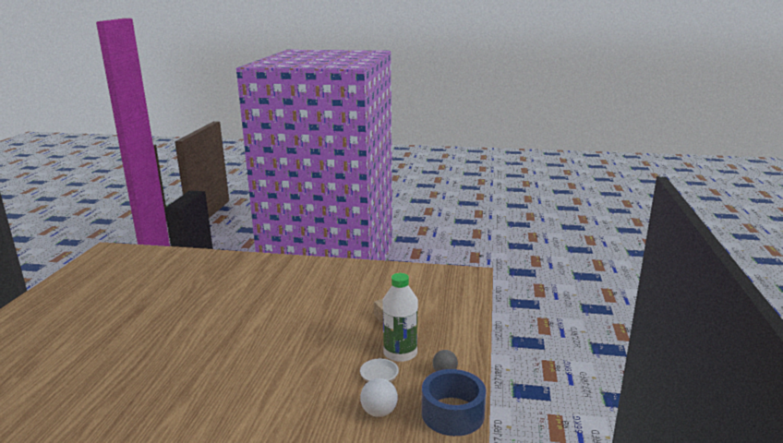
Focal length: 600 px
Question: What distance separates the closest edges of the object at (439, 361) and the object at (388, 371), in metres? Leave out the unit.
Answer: 0.06

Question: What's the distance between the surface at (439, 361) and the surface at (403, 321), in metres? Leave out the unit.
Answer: 0.09

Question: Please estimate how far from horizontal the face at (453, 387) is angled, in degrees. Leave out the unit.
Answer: 90

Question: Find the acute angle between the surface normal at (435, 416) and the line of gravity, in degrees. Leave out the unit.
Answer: 90

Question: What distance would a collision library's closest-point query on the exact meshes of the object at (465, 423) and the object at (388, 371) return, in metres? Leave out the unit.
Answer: 0.07

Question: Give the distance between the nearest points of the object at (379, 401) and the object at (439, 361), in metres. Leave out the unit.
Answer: 0.10

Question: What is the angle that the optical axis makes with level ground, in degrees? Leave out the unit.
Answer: 22

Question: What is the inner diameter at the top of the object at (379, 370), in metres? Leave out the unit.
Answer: 0.06

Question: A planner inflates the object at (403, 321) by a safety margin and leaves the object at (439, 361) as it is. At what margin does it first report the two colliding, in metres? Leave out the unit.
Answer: 0.05

